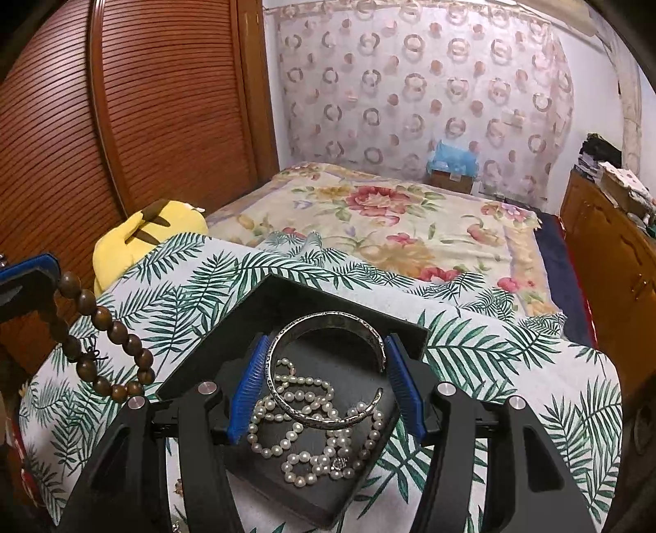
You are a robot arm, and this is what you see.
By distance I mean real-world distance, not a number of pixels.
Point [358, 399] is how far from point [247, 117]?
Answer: I'd say 1.301 m.
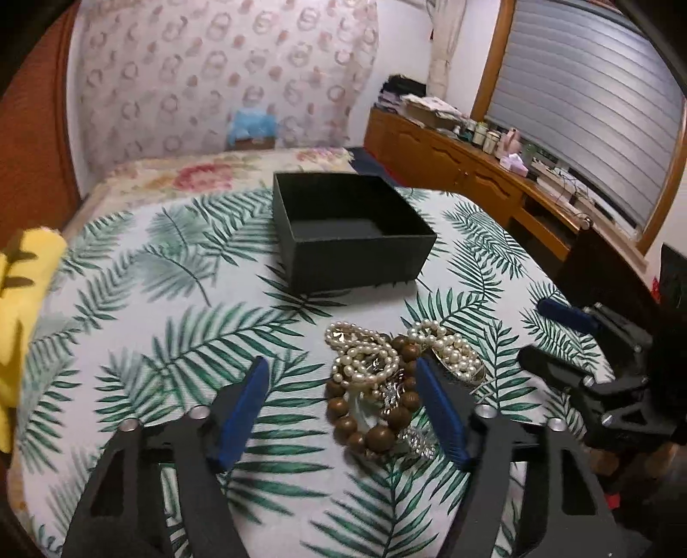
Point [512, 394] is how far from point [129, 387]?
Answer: I'd say 0.309 m.
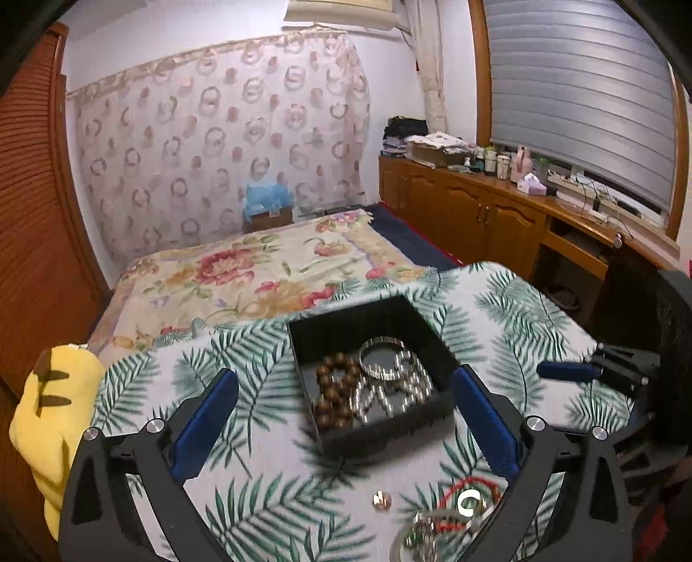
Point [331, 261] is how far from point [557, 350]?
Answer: I'd say 0.876 m.
